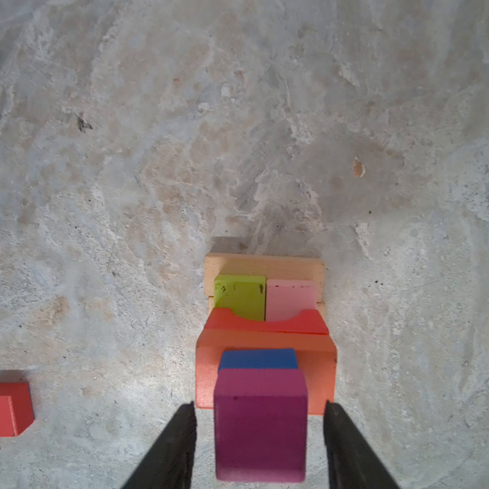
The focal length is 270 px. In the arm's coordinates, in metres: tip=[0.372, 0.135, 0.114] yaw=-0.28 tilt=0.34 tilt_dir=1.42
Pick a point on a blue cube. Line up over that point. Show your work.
Blue cube: pixel (258, 359)
Spot straight below the gripper: (255, 421)
Error right in the image: about 0.000 m
Error up in the image: about 0.014 m
Image right, in the arm's axes = (cos(yaw), sin(yaw)) = (cos(-0.28), sin(-0.28)) = (0.961, -0.276)
Image up, in the arm's axes = (-sin(yaw), cos(yaw)) = (0.276, 0.961)
Move = error right * image right + error up * image up = 0.000 * (0.961, -0.276) + 0.014 * (0.276, 0.961) = (0.004, 0.013) m
Target = tip + move = (0.372, 0.135) + (0.004, 0.013) = (0.376, 0.148) m
Length of the move = sqrt(0.004^2 + 0.013^2) = 0.014 m
Lined up to begin with (within 0.02 m)? 0.014 < 0.02, so yes
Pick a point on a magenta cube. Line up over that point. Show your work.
Magenta cube: pixel (261, 427)
Spot straight below the gripper: (255, 421)
Error right in the image: about 0.002 m
Error up in the image: about 0.004 m
Image right, in the arm's axes = (cos(yaw), sin(yaw)) = (cos(-0.28), sin(-0.28)) = (0.961, -0.276)
Image up, in the arm's axes = (-sin(yaw), cos(yaw)) = (0.276, 0.961)
Move = error right * image right + error up * image up = 0.002 * (0.961, -0.276) + 0.004 * (0.276, 0.961) = (0.003, 0.003) m
Target = tip + move = (0.372, 0.135) + (0.003, 0.003) = (0.375, 0.138) m
Length of the move = sqrt(0.003^2 + 0.003^2) = 0.004 m
Lined up to begin with (within 0.02 m)? 0.004 < 0.02, so yes
